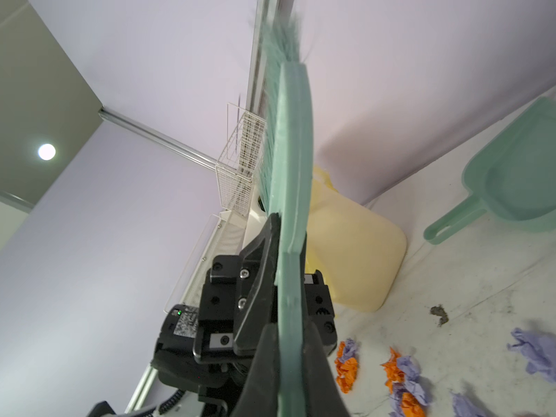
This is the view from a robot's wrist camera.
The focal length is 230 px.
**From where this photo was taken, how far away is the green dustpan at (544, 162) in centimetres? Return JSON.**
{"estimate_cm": 25.7}

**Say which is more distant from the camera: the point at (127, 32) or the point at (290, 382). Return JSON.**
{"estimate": "point at (127, 32)"}

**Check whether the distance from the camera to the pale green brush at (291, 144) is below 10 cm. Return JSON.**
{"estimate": true}

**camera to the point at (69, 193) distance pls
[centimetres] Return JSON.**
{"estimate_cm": 80.3}

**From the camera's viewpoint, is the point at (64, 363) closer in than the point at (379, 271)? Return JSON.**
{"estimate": false}

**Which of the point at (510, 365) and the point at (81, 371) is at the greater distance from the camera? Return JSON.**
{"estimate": "point at (81, 371)"}

